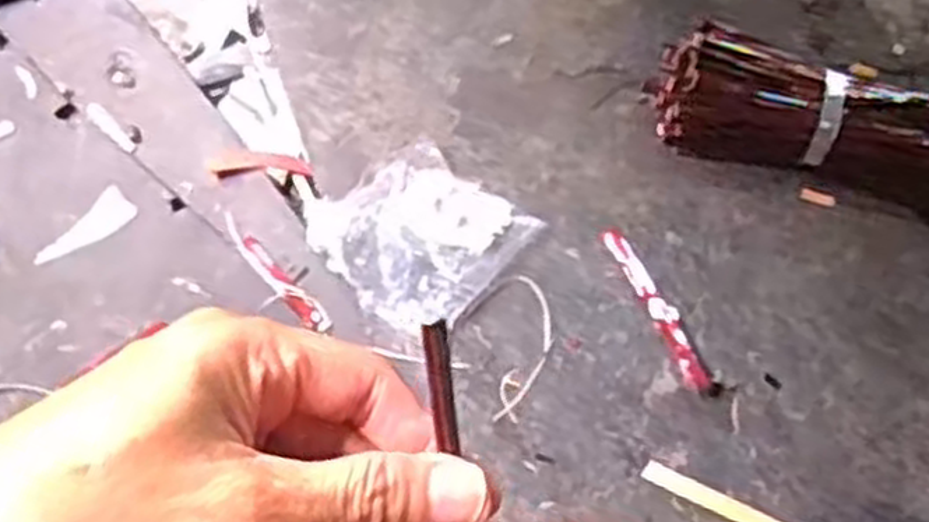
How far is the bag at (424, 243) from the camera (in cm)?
74.4
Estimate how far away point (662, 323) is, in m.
0.72
